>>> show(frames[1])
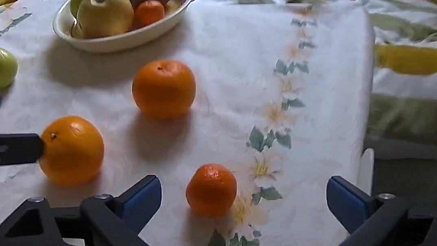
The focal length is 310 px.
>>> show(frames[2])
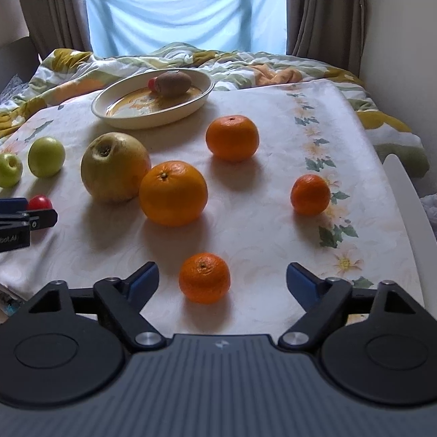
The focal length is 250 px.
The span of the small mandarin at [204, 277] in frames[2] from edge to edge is 3.4 centimeters.
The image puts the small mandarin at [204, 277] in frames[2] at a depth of 15.3 centimeters.
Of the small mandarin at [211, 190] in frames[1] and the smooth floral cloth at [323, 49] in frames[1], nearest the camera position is the small mandarin.
